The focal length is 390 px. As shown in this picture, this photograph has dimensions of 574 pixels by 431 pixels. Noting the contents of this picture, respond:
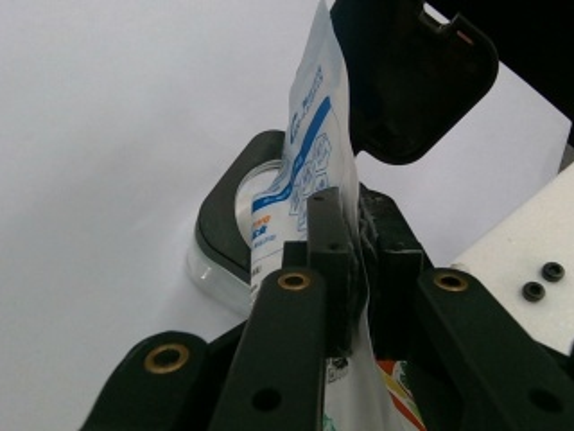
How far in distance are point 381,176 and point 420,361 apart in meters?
0.247

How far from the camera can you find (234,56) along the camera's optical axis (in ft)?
1.022

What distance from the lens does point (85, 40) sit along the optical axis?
276 mm

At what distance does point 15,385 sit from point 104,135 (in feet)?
0.481

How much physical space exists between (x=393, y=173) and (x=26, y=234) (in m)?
0.255

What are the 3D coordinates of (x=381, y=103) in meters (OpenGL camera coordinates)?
(0.044, 0.052, -0.177)

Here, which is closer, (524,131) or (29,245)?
(29,245)

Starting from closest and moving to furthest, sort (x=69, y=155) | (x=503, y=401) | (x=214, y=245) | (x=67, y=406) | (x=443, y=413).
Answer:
(x=503, y=401)
(x=443, y=413)
(x=214, y=245)
(x=67, y=406)
(x=69, y=155)

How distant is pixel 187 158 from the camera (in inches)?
10.47

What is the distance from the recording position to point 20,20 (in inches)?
10.48

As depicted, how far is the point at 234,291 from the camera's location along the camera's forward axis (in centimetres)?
23.6

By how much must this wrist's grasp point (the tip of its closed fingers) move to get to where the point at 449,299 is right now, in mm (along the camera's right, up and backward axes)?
(13, -13, 43)

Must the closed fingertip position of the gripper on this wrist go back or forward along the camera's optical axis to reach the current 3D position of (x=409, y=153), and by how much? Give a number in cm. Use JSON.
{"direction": "forward", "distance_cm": 7.7}

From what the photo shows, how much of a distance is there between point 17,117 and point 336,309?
0.247 metres

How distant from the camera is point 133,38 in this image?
0.288 meters

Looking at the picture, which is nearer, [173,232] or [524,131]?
[173,232]

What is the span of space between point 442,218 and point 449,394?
10.68 inches

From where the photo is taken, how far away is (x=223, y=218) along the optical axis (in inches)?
6.70

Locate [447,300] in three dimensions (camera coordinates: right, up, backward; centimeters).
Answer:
(2.9, -1.5, -6.8)

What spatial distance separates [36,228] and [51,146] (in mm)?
53

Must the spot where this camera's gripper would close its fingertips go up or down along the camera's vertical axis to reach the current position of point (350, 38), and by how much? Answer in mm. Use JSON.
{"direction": "up", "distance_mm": 78}

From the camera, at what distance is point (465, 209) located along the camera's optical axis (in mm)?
328

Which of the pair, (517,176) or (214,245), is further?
(517,176)

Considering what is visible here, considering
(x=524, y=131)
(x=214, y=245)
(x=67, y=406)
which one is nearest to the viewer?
(x=214, y=245)

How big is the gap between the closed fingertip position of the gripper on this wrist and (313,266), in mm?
31

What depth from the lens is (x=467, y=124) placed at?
0.370 meters

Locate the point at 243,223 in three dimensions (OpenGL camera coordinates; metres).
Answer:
(-0.019, -0.004, -0.172)
